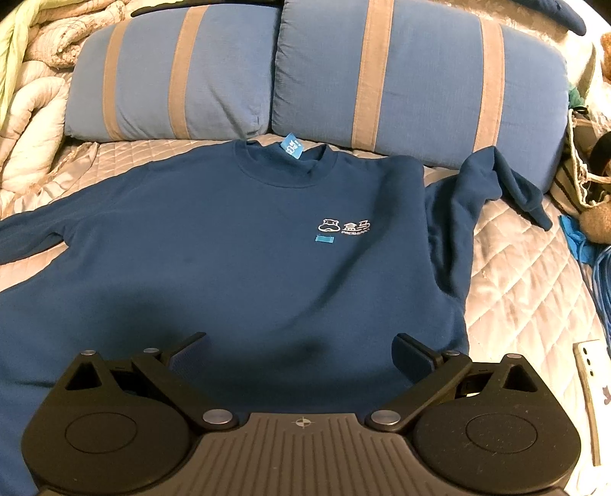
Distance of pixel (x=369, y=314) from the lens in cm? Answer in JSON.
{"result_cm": 22.9}
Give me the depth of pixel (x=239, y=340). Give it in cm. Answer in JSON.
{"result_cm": 22.1}
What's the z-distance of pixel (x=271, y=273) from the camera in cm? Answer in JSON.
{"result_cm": 27.8}
